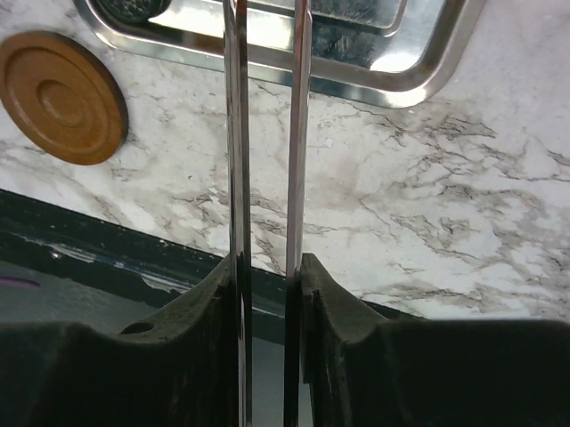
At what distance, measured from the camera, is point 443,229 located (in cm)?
30.5

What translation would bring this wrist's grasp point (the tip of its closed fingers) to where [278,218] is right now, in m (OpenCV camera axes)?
(-0.001, -0.015, 0.182)

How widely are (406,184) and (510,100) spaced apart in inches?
3.57

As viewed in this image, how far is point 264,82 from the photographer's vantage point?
0.26m

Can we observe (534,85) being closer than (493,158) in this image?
Yes

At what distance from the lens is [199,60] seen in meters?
0.25

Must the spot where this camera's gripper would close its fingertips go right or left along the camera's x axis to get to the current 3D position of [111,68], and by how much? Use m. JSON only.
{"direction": "left", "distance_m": 0.129}

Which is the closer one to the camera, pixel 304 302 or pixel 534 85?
pixel 304 302

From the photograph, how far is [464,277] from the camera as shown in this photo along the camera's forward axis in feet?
1.09

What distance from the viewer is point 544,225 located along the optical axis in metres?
0.28

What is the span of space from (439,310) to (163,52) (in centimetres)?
35.1

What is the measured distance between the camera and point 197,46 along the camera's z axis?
0.807 ft

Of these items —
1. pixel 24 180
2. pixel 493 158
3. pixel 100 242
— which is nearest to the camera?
pixel 493 158

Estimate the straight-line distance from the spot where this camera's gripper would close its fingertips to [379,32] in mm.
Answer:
167

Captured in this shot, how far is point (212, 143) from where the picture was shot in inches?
11.59

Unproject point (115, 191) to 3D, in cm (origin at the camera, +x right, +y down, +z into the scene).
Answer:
(-17.1, -2.3, 34.8)

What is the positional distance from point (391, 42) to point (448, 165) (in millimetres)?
103

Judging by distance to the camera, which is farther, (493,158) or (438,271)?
(438,271)

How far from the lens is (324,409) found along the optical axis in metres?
0.07

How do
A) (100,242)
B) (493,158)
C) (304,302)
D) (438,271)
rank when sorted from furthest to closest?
(100,242) > (438,271) > (493,158) > (304,302)

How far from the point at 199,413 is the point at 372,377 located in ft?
0.15

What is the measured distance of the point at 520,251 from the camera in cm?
30.4

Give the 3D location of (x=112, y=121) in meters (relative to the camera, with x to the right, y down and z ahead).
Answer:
(-0.142, -0.077, 0.285)

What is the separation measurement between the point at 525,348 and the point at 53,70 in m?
0.34

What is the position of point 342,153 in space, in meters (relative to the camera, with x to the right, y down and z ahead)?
(0.044, -0.049, 0.279)

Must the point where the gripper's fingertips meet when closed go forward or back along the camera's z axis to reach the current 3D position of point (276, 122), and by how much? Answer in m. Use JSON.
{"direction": "forward", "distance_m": 0.124}

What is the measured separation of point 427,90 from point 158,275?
1.127ft
